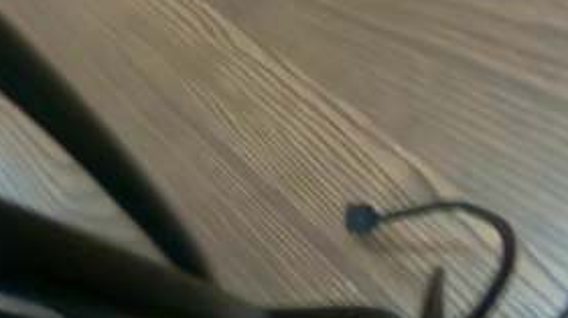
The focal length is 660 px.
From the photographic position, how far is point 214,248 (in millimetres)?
440

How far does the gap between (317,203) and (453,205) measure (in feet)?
0.279

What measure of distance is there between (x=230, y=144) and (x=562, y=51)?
0.219 metres

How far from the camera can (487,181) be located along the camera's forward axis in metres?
0.379

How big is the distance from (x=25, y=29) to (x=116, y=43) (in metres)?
0.116

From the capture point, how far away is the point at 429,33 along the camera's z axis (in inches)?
16.89

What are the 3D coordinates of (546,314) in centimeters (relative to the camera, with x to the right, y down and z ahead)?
(13.7, 8.2, 34.1)

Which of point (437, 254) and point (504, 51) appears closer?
point (437, 254)

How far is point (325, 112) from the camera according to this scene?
0.441 m

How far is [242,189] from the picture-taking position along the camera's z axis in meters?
0.447

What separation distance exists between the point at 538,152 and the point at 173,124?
10.05 inches

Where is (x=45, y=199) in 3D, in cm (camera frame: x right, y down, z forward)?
(-19.1, 3.3, 52.3)

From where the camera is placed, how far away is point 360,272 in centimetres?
39.1

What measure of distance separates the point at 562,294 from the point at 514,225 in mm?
45

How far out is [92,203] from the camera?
19.68 inches

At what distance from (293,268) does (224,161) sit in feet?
0.318

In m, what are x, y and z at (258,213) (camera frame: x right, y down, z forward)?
(-0.017, 0.037, 0.434)

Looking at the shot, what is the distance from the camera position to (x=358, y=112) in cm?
43.0

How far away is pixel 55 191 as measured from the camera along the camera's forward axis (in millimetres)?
520
